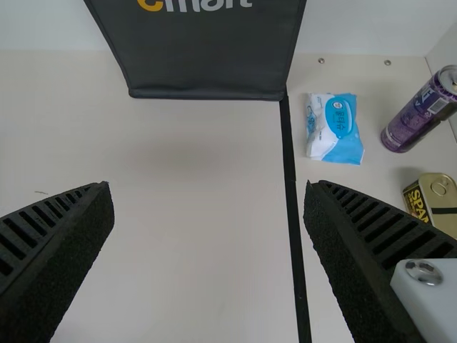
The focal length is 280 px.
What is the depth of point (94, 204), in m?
0.097
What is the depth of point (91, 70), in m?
0.562
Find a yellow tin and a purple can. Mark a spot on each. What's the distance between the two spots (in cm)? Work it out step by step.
Yellow tin: pixel (431, 200), depth ≈ 41.2 cm
Purple can: pixel (418, 117), depth ≈ 41.6 cm
Offset across the image ≈ 12.5 cm
Depth offset = 41.6 - 41.2 = 0.4 cm
Straight-line distance = √(offset across the image² + depth offset²) = √(12.5² + 0.4²) = 12.5 cm
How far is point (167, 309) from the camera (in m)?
0.387
